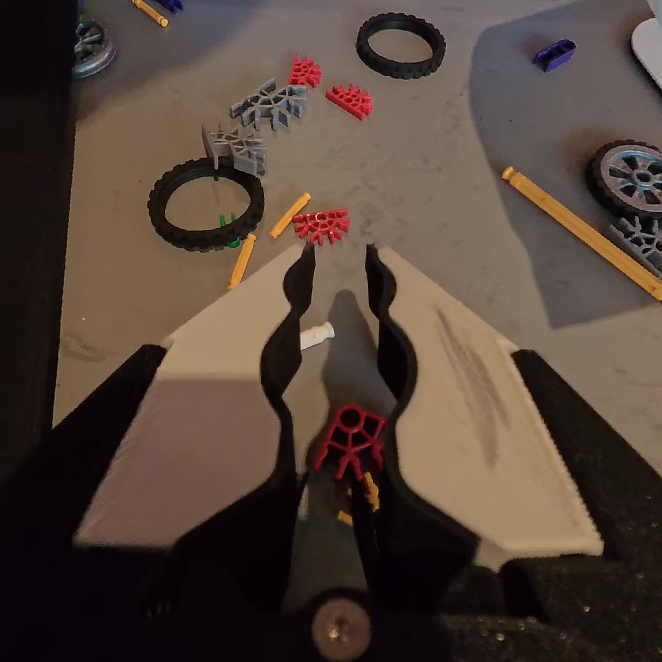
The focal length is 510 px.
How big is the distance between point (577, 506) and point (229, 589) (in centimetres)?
4.5

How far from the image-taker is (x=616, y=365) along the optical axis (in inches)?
7.31

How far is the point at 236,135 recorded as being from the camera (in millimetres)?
218

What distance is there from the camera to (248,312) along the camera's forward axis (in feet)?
0.344

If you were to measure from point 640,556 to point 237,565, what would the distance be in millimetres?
51

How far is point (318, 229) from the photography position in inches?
7.90

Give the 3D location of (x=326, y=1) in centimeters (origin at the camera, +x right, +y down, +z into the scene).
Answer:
(-0.2, -18.1, 27.0)

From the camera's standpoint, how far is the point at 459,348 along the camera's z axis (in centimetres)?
9.5

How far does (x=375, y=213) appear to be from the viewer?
0.691 ft

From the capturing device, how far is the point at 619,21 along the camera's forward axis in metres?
0.275

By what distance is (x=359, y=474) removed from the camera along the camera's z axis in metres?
0.161

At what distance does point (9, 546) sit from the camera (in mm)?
65

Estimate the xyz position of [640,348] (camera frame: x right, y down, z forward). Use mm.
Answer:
(117, 6, 189)

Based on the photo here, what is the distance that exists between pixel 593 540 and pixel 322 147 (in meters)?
0.197

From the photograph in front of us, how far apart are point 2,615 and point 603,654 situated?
63mm

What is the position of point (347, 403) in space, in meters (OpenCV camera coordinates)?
(0.006, 0.024, 0.176)
